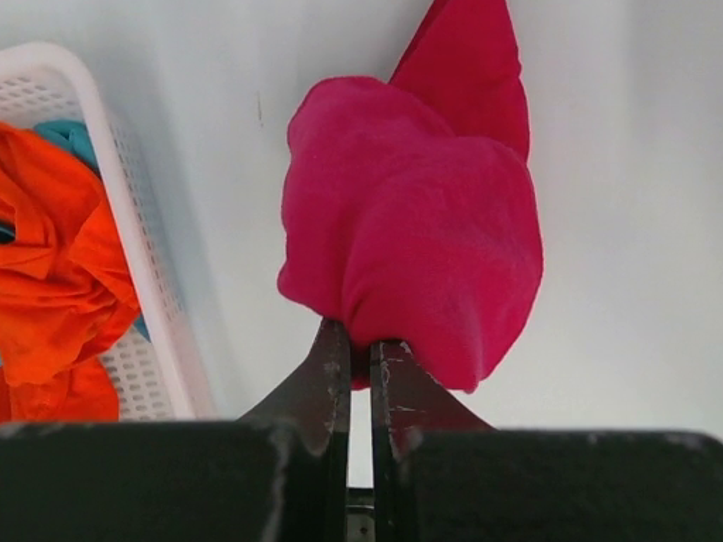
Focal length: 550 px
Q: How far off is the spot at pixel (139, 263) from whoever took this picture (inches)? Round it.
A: 14 in.
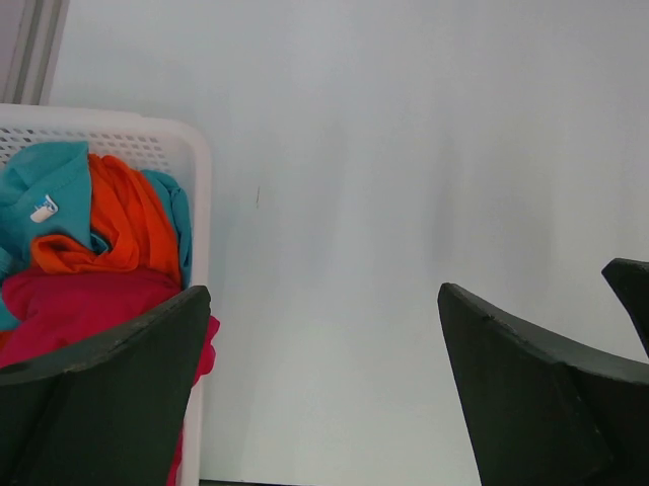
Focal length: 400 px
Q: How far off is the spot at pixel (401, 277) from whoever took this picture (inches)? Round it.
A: 18 in.
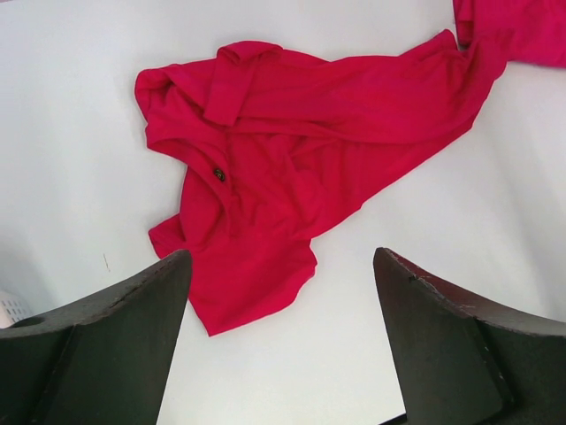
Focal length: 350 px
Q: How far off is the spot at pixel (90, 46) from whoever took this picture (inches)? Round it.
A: 19 in.
